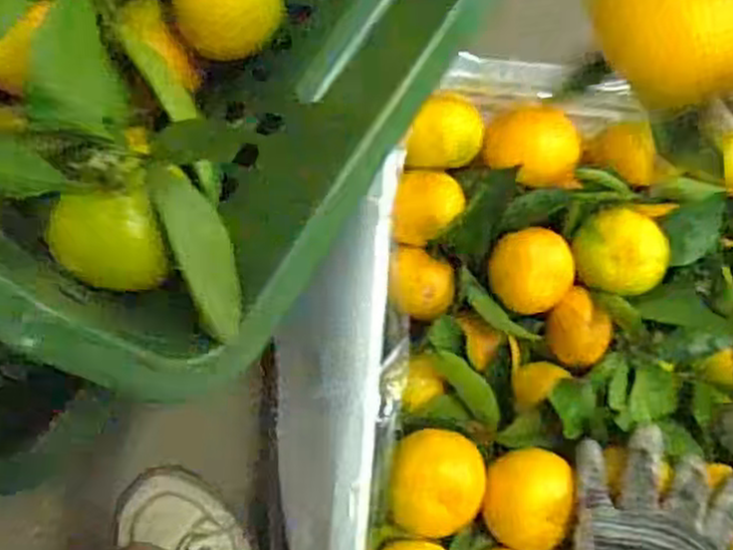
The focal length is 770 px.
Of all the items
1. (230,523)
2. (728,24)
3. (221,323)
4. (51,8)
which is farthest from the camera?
(230,523)

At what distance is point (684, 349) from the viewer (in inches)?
21.01

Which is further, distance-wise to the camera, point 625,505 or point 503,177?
point 503,177

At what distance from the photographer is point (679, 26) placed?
23.8 cm

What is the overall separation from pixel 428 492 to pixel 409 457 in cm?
2.3

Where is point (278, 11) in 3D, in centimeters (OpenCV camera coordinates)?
(-4.2, -12.6, 36.4)

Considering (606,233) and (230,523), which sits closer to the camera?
(606,233)

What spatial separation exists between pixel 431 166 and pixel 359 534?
9.09 inches

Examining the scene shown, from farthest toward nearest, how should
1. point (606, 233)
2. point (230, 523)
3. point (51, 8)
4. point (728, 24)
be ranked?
point (230, 523), point (606, 233), point (51, 8), point (728, 24)

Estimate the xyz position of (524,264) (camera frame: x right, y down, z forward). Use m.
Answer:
(0.104, -0.007, 0.515)

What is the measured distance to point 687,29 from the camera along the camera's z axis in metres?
0.238

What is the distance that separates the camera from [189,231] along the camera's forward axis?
30.0 cm

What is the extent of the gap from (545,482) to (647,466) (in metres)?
0.061

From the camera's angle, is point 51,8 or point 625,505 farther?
point 625,505

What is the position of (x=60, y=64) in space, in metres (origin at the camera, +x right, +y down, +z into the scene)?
(-0.135, -0.093, 0.334)

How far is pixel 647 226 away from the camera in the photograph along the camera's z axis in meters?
0.504

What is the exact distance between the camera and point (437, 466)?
469mm

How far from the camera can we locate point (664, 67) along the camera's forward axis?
0.243 metres

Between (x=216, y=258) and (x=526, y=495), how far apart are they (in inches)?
10.82

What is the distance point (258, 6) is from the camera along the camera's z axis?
34.9cm

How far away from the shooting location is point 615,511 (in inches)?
18.20

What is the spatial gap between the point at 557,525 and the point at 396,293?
169mm

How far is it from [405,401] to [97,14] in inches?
11.77
